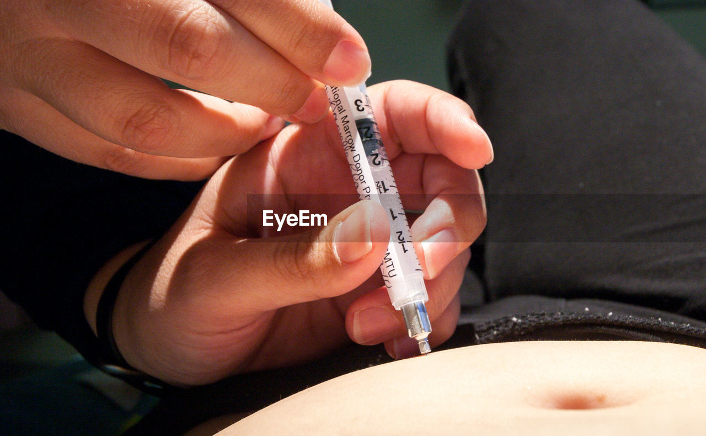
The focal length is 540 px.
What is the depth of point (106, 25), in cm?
11.7
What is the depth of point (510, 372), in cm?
12.1
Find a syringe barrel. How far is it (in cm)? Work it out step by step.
Position in the image: (379, 191)
Edges: (345, 89), (415, 301)
Size in the image = sqrt((415 - 345)^2 + (301 - 89)^2) = 223 px
True size ≈ 6.5 cm
Depth = focal length * true size / size in the image = 540 * 6.5 / 223 = 15.7 cm
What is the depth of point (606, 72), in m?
0.22
